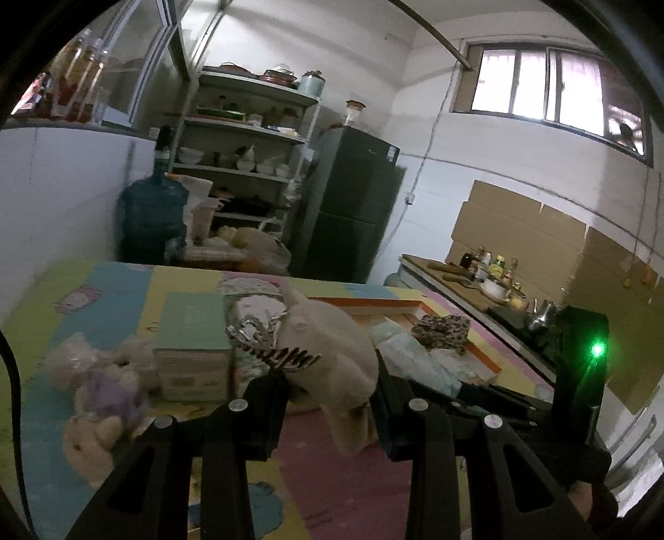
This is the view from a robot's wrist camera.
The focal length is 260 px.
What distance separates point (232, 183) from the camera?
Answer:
1.85 meters
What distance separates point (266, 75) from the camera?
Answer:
1.38 meters
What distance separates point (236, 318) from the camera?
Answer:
0.24 meters
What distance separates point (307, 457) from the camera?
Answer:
0.18 meters
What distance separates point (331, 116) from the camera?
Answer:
2.01 meters
